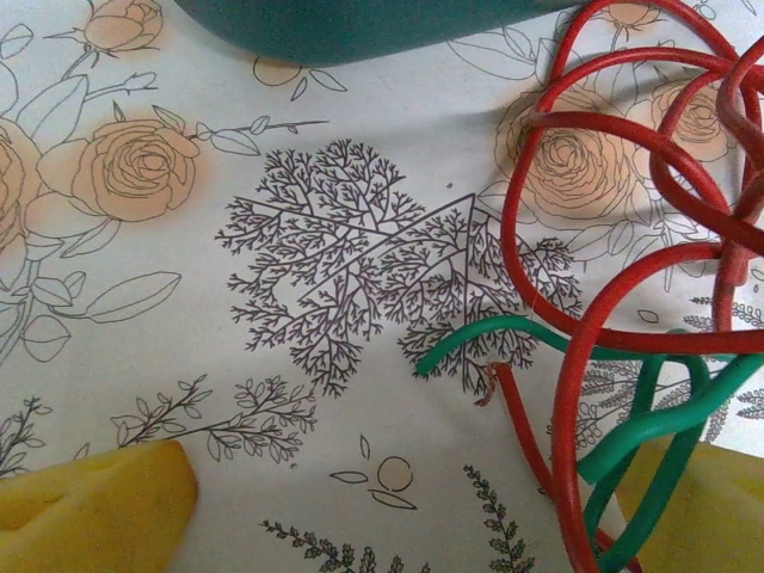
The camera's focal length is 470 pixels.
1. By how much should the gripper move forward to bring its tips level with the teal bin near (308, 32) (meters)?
0.043 m more.
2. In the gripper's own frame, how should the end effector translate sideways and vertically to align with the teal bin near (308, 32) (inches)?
It's 0.7 in to the left and 3.1 in up in the gripper's frame.
